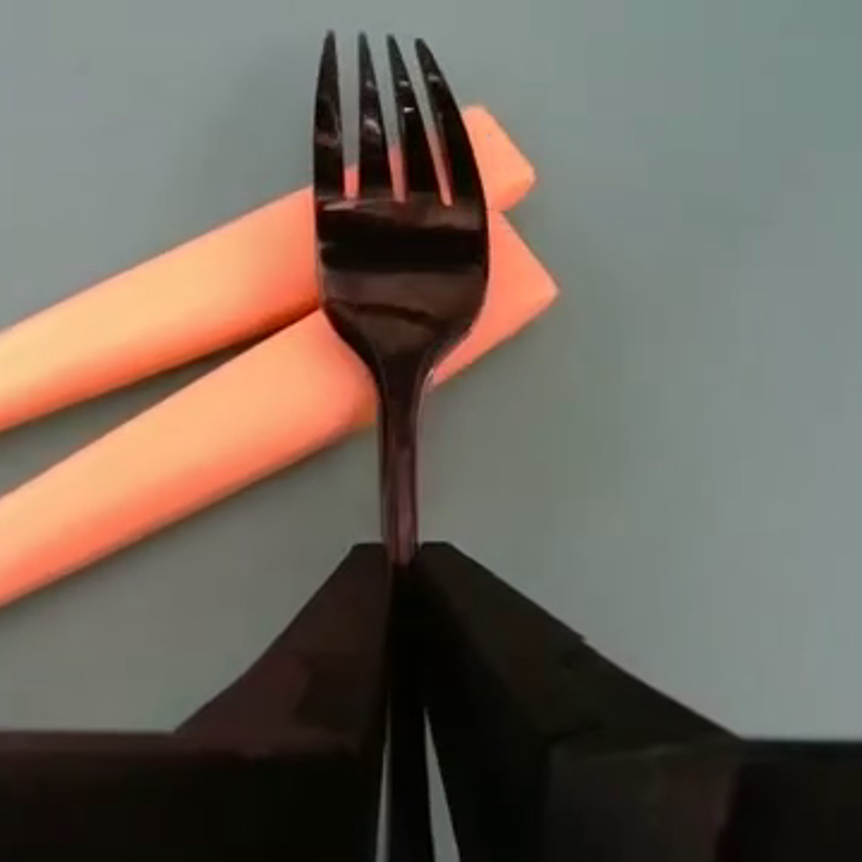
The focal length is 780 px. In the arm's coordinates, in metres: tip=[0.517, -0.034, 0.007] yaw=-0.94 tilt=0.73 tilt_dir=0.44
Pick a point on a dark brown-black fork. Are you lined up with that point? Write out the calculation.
Dark brown-black fork: at (391, 266)
Going straight down, the gripper lands at: (387, 581)
Error right in the image ~ -0.002 m
Error up in the image ~ 0.041 m
Image right, in the arm's axes = (cos(yaw), sin(yaw)) = (cos(-0.94), sin(-0.94)) = (0.590, -0.808)
Image up, in the arm's axes = (-sin(yaw), cos(yaw)) = (0.808, 0.590)
Move = error right * image right + error up * image up = -0.002 * (0.590, -0.808) + 0.041 * (0.808, 0.590) = (0.032, 0.026) m
Goal = tip + move = (0.517, -0.034) + (0.032, 0.026) = (0.549, -0.008) m
Distance to move = sqrt(0.032**2 + 0.026**2) = 0.041 m
Lined up (within 0.02 m)? 0.041 >= 0.02, so no
